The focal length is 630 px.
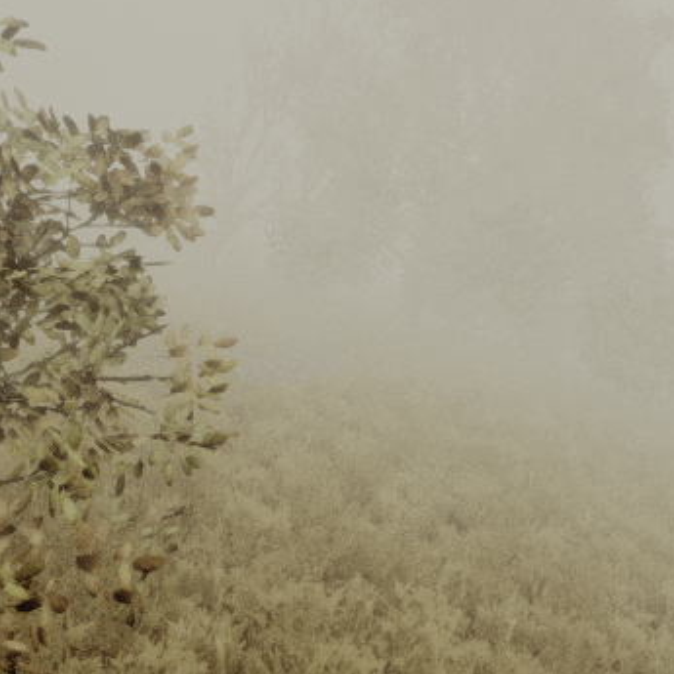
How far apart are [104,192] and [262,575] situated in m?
3.09

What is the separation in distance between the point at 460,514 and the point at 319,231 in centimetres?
1823

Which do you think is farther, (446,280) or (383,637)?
(446,280)

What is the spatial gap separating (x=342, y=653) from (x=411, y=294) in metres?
23.4

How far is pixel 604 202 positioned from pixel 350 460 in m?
19.8

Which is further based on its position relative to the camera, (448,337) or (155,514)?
(448,337)

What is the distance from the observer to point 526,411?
14304mm

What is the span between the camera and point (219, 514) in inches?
239

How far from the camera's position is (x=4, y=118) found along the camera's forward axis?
4.48 m

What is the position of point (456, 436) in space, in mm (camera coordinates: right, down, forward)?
(2130, 1776, 10850)

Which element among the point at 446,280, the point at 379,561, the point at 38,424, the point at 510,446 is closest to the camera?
the point at 38,424

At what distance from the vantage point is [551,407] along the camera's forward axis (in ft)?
50.9

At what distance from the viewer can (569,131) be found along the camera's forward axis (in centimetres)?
2156

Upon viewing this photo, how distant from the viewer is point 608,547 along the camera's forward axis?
7.49 m

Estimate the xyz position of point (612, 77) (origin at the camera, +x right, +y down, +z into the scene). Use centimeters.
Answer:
(907, -846, 2030)

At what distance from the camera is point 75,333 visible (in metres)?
5.37

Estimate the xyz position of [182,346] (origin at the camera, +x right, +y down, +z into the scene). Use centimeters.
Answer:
(-104, 8, 435)

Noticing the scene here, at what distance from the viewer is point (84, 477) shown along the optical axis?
3117 millimetres

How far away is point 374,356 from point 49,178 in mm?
15242

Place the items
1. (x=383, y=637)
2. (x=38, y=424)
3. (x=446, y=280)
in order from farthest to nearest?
(x=446, y=280) → (x=383, y=637) → (x=38, y=424)

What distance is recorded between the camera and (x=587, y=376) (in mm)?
25790

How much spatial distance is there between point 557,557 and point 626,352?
601 inches

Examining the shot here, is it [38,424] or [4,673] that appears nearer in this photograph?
[38,424]
